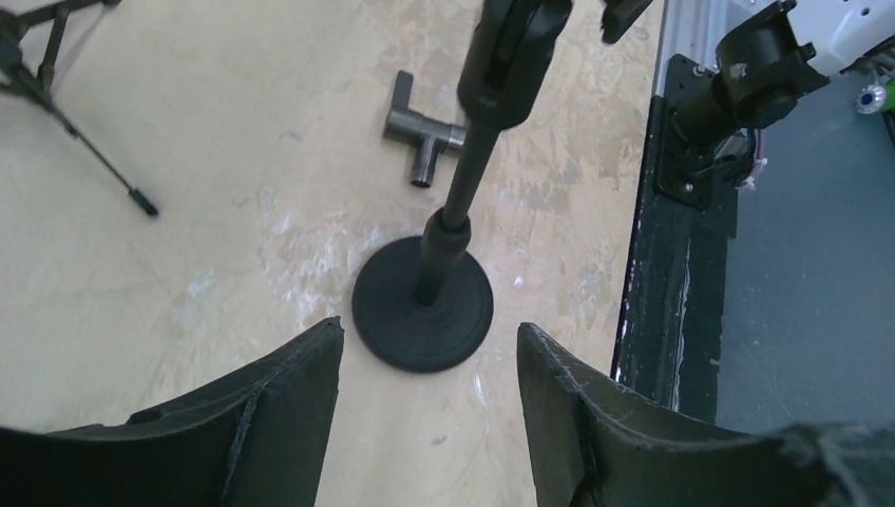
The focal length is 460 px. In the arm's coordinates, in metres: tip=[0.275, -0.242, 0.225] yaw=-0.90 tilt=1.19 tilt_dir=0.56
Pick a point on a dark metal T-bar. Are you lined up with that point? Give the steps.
Dark metal T-bar: at (422, 137)
Going straight down, the gripper lands at: (363, 377)
Gap right in the image ≈ 0.034 m
Gap up in the image ≈ 0.200 m
Image right, in the arm's axes = (cos(yaw), sin(yaw)) = (cos(-0.90), sin(-0.90)) = (0.622, -0.783)
Image up, in the arm's axes = (-sin(yaw), cos(yaw)) = (0.783, 0.622)
Move = gap right * image right + gap up * image up = 0.034 * (0.622, -0.783) + 0.200 * (0.783, 0.622) = (0.178, 0.098) m
Target = tip + move = (0.275, -0.242) + (0.178, 0.098) = (0.453, -0.144) m
Distance to move = sqrt(0.178^2 + 0.098^2) = 0.203 m
Lined up (within 0.02 m)? 0.203 >= 0.02, so no
